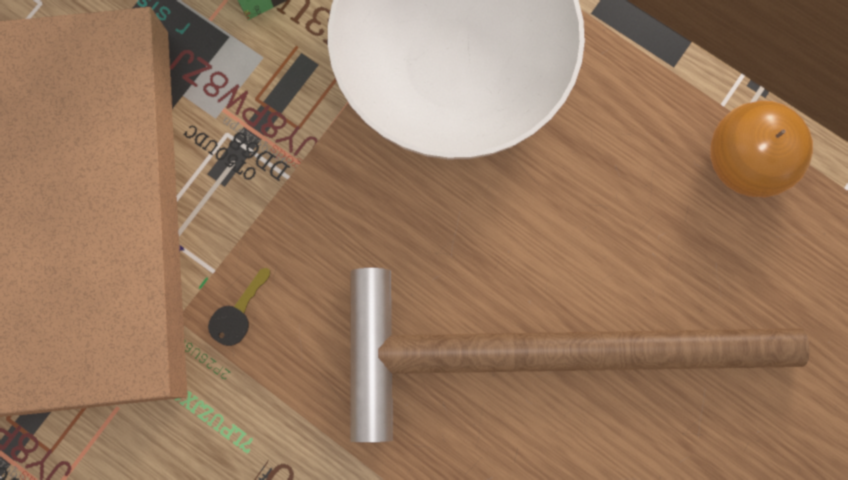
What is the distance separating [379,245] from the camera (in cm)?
62.1

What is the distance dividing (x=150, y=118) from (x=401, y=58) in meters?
0.175

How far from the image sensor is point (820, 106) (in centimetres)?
122.4

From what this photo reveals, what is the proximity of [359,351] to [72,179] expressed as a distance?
0.215 m

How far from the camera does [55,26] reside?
1.985 ft

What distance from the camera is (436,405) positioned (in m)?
0.601

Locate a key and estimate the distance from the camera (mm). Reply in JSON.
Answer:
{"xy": [235, 315], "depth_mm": 609}

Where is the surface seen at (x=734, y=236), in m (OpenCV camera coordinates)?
(0.211, -0.002, 0.622)

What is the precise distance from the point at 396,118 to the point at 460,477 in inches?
9.53

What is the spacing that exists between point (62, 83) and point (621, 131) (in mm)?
377

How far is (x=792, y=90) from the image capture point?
123.3 cm

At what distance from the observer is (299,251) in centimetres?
62.1

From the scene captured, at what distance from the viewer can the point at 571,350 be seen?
58.2 centimetres

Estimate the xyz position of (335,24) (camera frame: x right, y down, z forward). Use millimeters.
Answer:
(-58, -141, 597)

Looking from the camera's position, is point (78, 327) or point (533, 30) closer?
point (78, 327)

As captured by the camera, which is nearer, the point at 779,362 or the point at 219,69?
the point at 779,362

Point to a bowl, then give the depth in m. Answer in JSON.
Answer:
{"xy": [456, 69], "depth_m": 0.640}

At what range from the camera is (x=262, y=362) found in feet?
1.991
